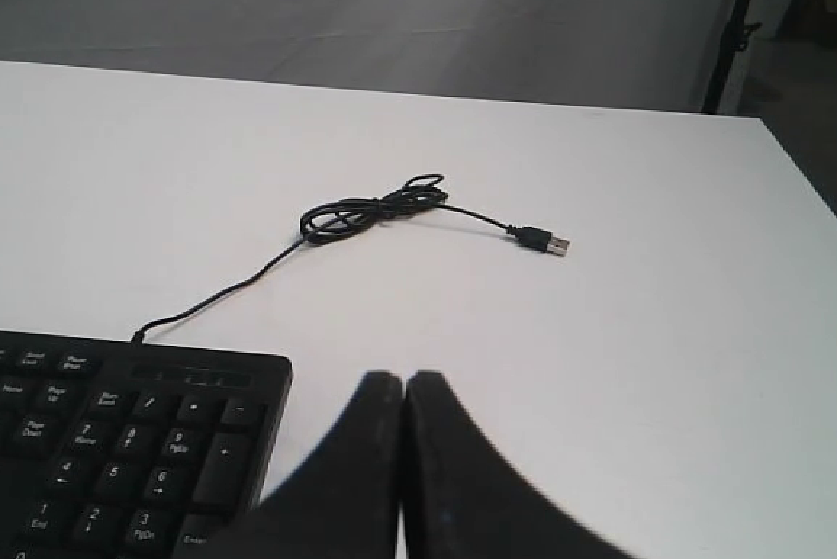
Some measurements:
Which way is the keyboard located at (93, 459) from the fingertips, left or right, and how far?
A. left: 11.9 centimetres
B. right: 11.9 centimetres
Answer: A
After a 30 centimetres push forward along its pointing axis, is the end effector still shy of the keyboard located at (93, 459)?
A. Yes
B. No
Answer: B
